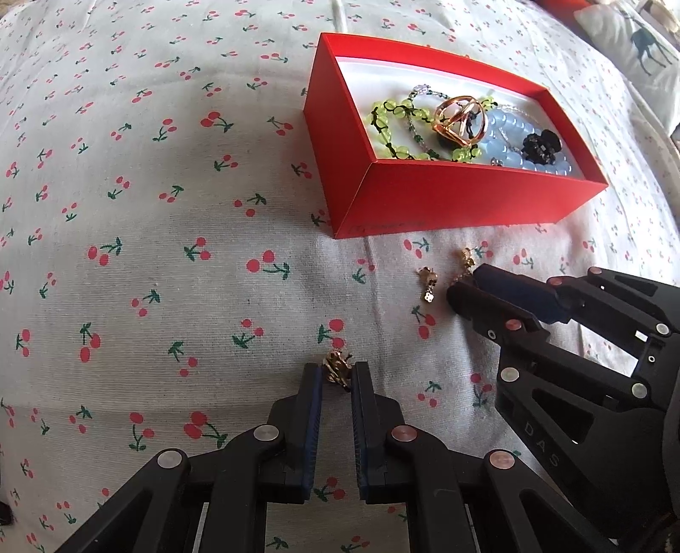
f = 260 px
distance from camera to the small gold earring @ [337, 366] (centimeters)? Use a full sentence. The distance between the lens and the small gold earring @ [337, 366] is 12.8 cm.
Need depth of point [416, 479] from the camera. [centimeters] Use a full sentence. The estimated depth of point [416, 479] from the camera is 6.2 cm.
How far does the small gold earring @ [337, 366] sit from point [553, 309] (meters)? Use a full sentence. A straight line from point [553, 309] to the small gold earring @ [337, 366] would be 0.107 m long.
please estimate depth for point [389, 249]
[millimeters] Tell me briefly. The distance from the camera to point [389, 249] is 154 mm.
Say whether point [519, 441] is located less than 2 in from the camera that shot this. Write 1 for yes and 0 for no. 0
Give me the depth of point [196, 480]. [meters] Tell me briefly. From the lens, point [196, 480] is about 0.061 m away.
